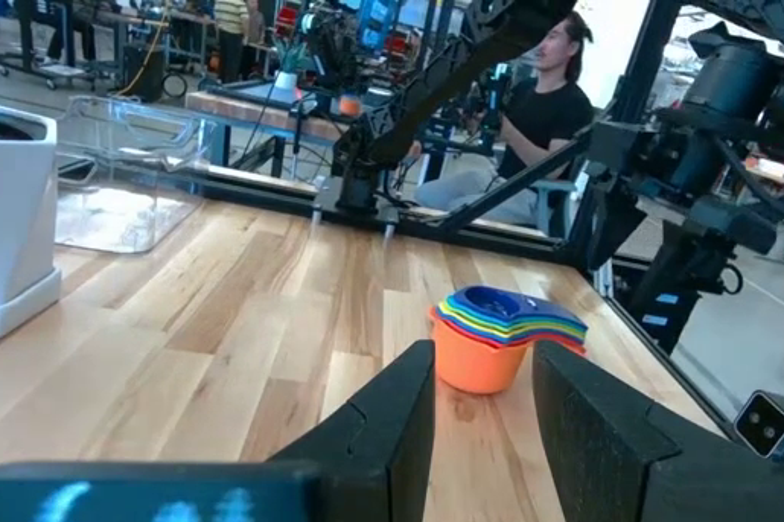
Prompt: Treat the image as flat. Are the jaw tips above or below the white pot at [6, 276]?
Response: Below.

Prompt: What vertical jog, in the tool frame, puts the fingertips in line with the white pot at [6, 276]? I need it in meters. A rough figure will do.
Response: Down: 0.06 m.

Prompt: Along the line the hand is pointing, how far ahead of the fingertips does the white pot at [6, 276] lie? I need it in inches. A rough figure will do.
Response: 8 in.

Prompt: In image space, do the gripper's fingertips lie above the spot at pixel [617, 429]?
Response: Yes.

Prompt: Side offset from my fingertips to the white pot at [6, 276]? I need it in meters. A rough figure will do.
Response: Left: 0.31 m.

